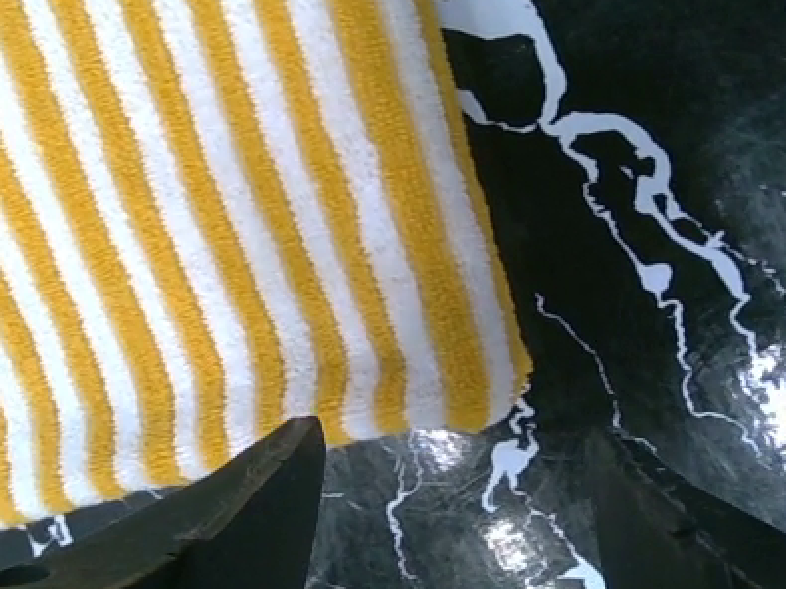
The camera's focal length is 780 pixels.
Please say whether the striped towel at [154, 201] lies to the right of the robot's hand. Reply YES or NO.
Answer:
NO
Determine the axial distance between the fingertips and the striped towel at [154, 201]. Report lengths in inches. Number only.
Answer:
2
